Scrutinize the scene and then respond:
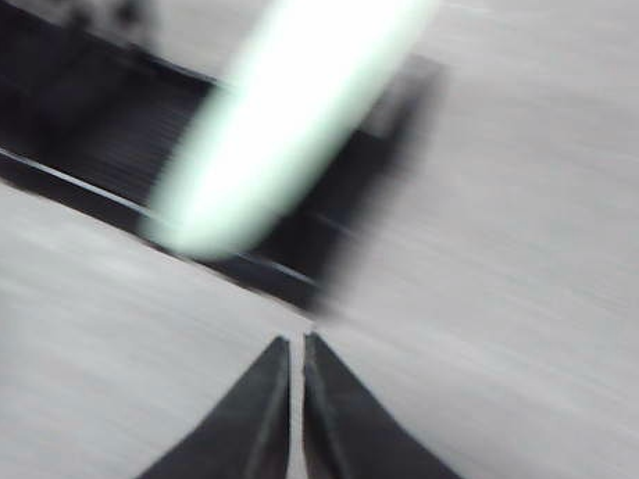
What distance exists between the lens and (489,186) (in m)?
0.361

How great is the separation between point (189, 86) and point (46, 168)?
106mm

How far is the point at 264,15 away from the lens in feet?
1.432

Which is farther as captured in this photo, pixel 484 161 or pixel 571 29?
pixel 571 29

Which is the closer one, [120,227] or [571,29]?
[120,227]

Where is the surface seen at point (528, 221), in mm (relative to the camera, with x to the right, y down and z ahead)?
(114, -10, 349)

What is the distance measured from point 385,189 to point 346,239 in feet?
0.145

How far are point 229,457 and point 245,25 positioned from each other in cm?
39.1

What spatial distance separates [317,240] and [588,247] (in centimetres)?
14.7

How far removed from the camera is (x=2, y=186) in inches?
13.02

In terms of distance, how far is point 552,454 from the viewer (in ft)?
0.907

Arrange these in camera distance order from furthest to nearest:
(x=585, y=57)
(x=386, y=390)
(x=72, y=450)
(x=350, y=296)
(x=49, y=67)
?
(x=585, y=57) → (x=49, y=67) → (x=350, y=296) → (x=386, y=390) → (x=72, y=450)

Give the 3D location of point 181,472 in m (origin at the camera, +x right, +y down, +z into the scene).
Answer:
(-0.017, 0.028, 0.078)

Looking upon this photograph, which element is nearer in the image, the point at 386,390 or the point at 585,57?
the point at 386,390

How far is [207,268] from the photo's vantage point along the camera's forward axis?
0.312 m

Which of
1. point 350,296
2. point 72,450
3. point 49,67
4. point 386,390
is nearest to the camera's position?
point 72,450

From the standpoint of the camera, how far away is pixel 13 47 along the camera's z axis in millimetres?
306

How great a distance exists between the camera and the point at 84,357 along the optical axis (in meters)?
0.281

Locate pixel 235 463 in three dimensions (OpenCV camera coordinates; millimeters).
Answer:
(-11, 28, 80)

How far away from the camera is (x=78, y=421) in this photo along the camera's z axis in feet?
0.868

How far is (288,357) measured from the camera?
4.53 inches

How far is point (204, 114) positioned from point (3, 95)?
0.110m
